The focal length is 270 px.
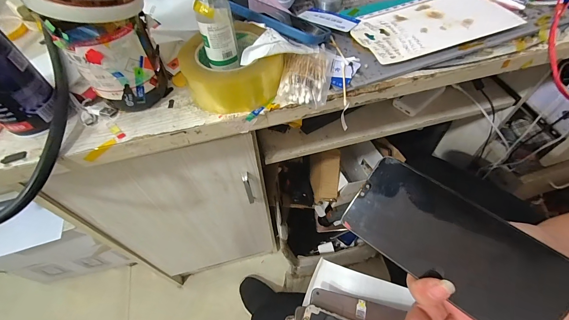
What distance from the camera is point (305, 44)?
346 millimetres

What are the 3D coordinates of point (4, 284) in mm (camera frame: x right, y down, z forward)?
(-958, 425, 926)

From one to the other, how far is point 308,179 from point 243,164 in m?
0.34

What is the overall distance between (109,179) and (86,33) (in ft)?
0.82

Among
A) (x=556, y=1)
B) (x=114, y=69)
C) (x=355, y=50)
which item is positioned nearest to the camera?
(x=114, y=69)

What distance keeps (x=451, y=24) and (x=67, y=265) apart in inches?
46.81

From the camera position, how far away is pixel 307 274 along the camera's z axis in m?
0.92

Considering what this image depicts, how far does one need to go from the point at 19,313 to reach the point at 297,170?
1040 mm

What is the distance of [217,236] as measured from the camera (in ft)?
2.26

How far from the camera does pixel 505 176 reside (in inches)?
28.20

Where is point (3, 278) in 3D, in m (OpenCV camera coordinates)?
(-0.966, 0.407, 0.929)

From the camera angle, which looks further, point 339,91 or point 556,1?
point 556,1

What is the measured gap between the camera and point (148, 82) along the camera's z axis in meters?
0.31

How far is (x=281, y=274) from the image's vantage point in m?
0.94

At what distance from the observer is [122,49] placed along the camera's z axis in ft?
0.89

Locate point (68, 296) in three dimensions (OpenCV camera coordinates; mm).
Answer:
(-746, 470, 933)

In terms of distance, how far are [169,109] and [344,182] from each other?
0.49 metres

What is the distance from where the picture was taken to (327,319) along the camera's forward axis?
0.32 m

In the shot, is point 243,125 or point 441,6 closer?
point 243,125

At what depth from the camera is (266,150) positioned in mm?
539

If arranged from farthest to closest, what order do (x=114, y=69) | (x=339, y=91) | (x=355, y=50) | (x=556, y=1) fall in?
(x=556, y=1) > (x=355, y=50) > (x=339, y=91) > (x=114, y=69)

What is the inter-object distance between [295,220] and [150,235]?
387 millimetres
